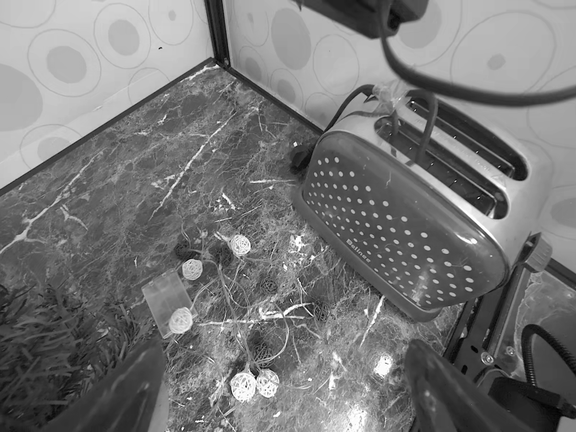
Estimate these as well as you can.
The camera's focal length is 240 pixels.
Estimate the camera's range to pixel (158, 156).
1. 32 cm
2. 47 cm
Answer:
2.
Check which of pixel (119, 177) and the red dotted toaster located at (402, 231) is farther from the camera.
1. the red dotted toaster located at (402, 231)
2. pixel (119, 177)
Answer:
2.
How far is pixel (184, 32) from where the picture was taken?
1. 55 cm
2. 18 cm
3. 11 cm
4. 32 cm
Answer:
1.
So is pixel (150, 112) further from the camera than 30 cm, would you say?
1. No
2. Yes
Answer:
2.
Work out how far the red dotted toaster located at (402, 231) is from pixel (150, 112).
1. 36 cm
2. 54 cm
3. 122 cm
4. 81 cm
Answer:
2.
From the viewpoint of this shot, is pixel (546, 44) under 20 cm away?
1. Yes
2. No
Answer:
2.
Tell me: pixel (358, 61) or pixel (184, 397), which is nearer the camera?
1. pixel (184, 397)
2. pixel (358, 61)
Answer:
1.
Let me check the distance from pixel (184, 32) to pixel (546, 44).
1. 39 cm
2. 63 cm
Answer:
2.
